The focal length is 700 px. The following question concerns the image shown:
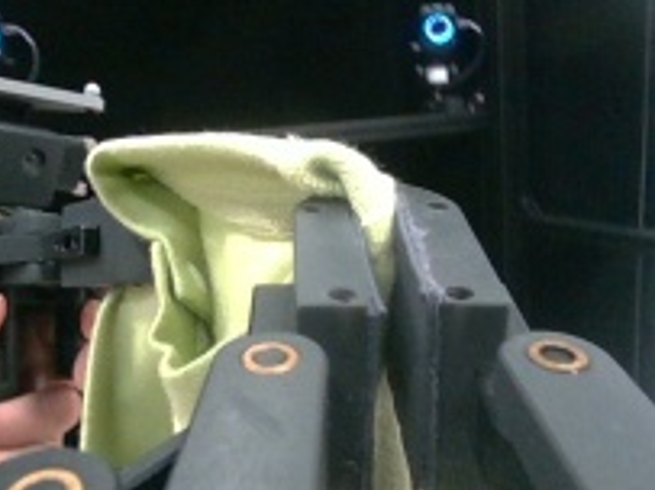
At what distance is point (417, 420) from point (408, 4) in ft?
4.698

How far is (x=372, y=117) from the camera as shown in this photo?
1.426 meters

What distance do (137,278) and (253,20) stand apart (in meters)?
1.156

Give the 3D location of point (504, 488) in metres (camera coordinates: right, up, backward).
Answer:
(0.018, -0.025, -0.075)

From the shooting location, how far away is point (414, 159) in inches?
59.29

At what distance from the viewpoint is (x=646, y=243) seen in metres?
1.273

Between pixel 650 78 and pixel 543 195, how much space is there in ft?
1.092

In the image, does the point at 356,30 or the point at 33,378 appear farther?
the point at 356,30

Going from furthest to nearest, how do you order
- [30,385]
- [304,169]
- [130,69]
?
[130,69] > [30,385] > [304,169]

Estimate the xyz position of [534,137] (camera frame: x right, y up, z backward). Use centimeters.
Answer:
(44.1, 23.3, -150.5)

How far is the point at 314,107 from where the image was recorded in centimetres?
135.2

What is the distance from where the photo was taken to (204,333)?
0.552 ft

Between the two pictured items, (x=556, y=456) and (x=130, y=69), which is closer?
(x=556, y=456)

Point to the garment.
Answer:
[217,220]

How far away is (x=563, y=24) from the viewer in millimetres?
1389

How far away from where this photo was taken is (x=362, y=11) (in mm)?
1362

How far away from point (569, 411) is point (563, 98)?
1469 millimetres

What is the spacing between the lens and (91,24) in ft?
3.649
